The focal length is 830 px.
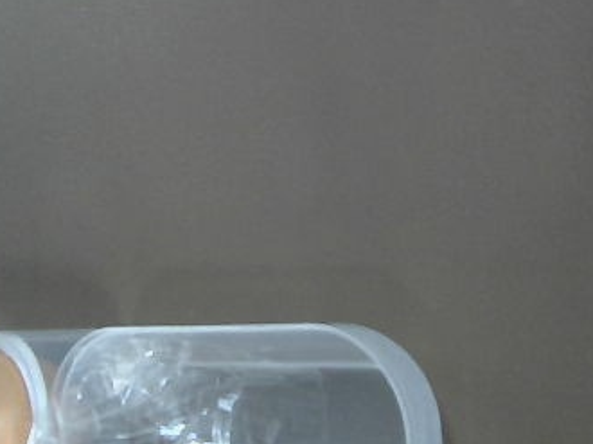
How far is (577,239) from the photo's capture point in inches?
6.91

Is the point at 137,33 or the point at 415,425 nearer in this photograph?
the point at 415,425

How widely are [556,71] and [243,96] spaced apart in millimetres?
89

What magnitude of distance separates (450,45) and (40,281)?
162 millimetres

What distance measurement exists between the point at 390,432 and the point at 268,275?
0.053 metres

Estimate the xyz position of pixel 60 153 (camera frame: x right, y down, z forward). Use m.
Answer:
(-0.078, -0.023, 0.278)

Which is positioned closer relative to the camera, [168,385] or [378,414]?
[378,414]

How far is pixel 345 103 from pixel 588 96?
62mm

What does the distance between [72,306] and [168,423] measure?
57mm

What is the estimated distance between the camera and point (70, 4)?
0.911ft

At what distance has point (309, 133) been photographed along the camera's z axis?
21.8 centimetres

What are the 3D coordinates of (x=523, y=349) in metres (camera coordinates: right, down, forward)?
(0.050, 0.028, 0.182)

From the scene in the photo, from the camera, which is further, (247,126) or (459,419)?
(247,126)

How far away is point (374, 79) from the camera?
8.13 inches

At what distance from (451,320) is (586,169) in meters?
0.046

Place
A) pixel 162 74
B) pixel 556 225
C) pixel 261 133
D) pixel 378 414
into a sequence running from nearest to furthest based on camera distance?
pixel 556 225, pixel 378 414, pixel 261 133, pixel 162 74

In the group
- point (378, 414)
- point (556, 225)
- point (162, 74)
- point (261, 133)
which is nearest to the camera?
point (556, 225)

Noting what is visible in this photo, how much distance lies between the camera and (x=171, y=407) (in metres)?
0.237

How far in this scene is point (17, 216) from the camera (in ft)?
0.954

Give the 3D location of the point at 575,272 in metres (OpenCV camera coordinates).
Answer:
(0.059, 0.011, 0.176)

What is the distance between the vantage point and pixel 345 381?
20.7 cm

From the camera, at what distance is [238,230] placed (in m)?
0.231

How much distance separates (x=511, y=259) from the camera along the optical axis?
18.4 centimetres
